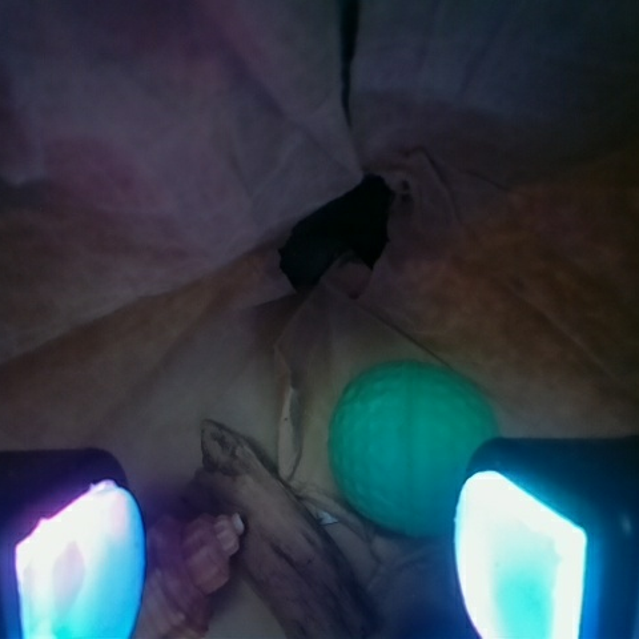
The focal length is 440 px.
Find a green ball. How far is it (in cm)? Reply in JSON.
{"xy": [406, 446], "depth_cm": 8.7}
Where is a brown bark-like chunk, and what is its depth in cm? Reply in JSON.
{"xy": [281, 521], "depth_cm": 10.3}
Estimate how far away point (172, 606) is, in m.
0.086
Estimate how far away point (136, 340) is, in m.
0.115
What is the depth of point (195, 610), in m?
0.088
